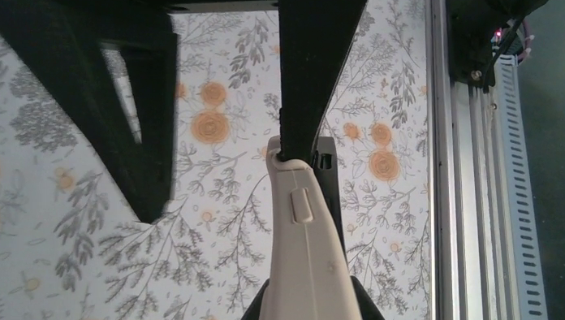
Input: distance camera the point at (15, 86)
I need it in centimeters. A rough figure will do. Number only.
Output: 35
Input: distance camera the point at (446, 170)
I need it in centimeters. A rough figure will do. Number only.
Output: 43
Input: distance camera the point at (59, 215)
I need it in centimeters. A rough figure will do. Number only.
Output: 32
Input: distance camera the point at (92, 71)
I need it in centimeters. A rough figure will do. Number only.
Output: 10
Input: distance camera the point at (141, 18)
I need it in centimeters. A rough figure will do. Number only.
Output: 12
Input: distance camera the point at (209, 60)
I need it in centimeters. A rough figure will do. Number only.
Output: 41
